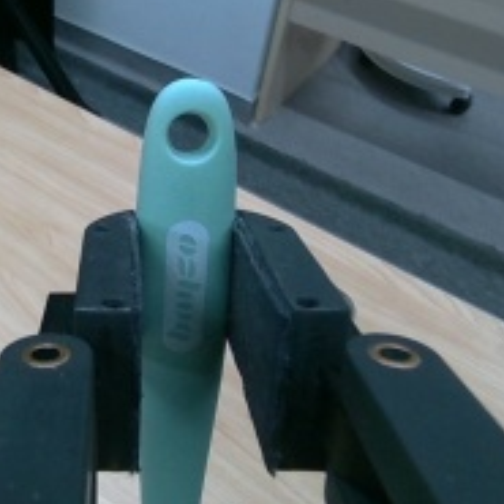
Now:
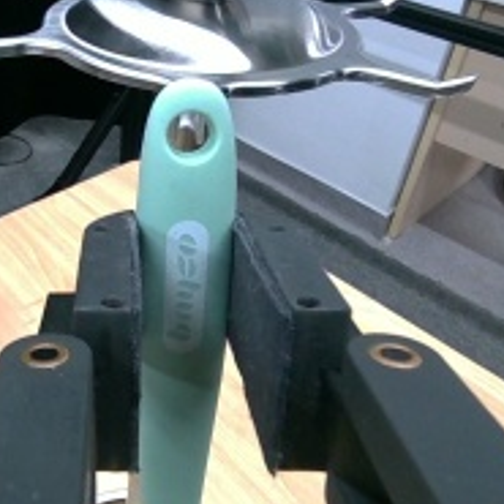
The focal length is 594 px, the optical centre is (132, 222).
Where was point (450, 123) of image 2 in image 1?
[302, 2]
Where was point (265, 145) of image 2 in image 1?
[126, 40]
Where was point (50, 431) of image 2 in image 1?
on the gripper
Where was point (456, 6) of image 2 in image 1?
out of view
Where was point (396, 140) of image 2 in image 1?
[253, 23]
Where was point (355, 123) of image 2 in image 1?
[213, 10]
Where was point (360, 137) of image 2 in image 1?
[220, 23]
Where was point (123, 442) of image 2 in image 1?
on the gripper
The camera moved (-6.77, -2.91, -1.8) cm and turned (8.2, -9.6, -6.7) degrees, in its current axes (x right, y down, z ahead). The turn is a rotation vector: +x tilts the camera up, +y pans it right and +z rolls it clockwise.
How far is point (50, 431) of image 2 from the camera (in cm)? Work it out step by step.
In image 1: it moves with the camera, so can't triangulate
Depth by eye ≈ 5.7 cm
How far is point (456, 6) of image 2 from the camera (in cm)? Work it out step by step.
In image 1: out of view, so can't triangulate
Depth by eye ≈ 133.0 cm
